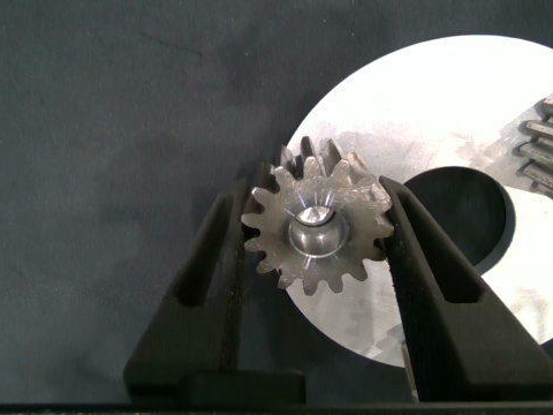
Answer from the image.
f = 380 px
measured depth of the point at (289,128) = 14 cm
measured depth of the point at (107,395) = 21 cm
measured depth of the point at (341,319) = 16 cm
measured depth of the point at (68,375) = 21 cm
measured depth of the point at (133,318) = 19 cm
